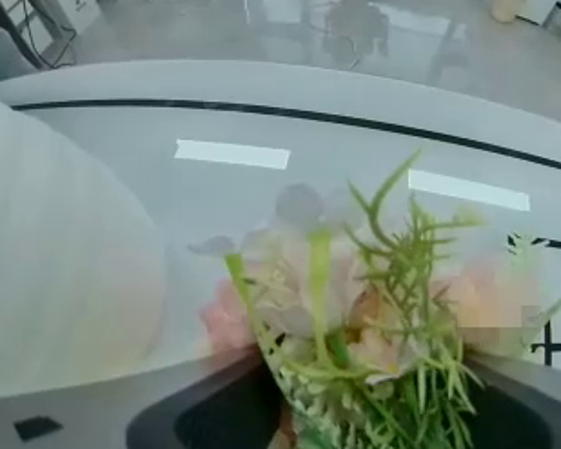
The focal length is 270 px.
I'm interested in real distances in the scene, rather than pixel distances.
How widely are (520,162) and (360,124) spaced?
120 mm

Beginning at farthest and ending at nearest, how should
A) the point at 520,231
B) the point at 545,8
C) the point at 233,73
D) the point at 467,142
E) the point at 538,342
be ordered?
the point at 545,8, the point at 233,73, the point at 467,142, the point at 520,231, the point at 538,342

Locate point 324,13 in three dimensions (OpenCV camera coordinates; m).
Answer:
(0.194, -1.315, 1.448)

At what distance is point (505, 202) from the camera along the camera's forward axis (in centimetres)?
13.3

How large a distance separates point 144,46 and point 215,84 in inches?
73.14

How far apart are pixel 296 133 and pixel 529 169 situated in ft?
0.55

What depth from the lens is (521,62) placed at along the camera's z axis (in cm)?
113.5

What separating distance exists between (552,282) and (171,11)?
7.804 feet

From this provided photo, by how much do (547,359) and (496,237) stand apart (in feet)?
0.26

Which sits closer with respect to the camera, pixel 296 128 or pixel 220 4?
pixel 296 128

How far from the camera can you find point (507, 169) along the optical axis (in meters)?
0.14

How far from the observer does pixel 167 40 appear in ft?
4.99

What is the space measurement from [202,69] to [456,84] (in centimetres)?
145.5

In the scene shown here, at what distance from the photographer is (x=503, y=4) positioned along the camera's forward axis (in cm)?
124.0

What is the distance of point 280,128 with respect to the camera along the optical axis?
18.0cm

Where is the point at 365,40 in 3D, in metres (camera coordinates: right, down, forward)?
(0.422, -1.039, 1.305)

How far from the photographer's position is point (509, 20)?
1.30m

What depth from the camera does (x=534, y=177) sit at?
13.4 cm

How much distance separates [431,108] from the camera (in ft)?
0.54

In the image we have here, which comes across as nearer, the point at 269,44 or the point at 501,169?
the point at 501,169

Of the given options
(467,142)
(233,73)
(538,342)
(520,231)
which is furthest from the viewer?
(233,73)

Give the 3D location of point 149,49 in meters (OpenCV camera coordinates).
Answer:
(-0.849, -1.025, 1.515)

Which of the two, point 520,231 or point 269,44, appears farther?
point 269,44
